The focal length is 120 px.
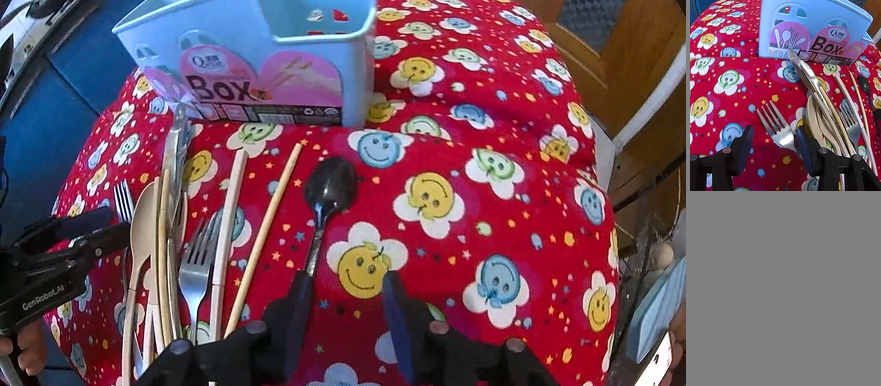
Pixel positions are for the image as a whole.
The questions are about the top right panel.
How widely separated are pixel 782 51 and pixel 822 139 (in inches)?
5.03

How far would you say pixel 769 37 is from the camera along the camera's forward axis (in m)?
0.137

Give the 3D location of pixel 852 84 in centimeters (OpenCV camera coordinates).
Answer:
(11.7, -2.0, 17.8)

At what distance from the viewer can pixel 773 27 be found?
0.403 feet

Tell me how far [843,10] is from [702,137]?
8.69 inches

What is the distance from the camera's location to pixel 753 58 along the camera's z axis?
0.162 m

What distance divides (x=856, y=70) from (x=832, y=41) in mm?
96

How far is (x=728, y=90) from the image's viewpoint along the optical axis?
0.436 feet

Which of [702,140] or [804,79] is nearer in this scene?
[702,140]

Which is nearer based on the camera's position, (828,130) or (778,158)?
(778,158)

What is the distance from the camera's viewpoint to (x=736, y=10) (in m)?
0.226

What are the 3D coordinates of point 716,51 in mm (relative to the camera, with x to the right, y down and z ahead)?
(-118, -77, 166)

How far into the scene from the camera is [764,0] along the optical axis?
9.5 cm

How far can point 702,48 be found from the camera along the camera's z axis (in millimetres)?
158

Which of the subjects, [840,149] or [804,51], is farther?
[804,51]

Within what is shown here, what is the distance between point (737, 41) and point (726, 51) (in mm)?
31

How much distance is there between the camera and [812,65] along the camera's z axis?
17.7cm
